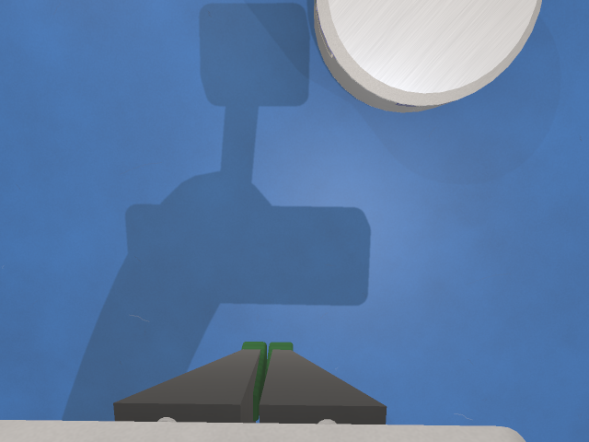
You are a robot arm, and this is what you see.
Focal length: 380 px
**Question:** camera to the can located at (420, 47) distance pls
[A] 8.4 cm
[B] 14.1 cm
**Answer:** [B] 14.1 cm

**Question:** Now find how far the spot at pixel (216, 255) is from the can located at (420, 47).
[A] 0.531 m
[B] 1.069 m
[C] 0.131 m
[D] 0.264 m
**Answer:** [C] 0.131 m

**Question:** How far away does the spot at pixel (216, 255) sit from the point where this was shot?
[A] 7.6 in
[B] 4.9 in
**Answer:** [A] 7.6 in

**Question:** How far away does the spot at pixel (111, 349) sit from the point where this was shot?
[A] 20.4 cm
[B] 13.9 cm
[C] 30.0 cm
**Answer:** [A] 20.4 cm

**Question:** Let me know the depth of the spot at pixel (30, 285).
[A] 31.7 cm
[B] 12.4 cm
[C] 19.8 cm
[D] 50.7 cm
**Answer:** [C] 19.8 cm

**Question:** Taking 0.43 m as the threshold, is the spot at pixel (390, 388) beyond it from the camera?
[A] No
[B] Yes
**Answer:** [A] No

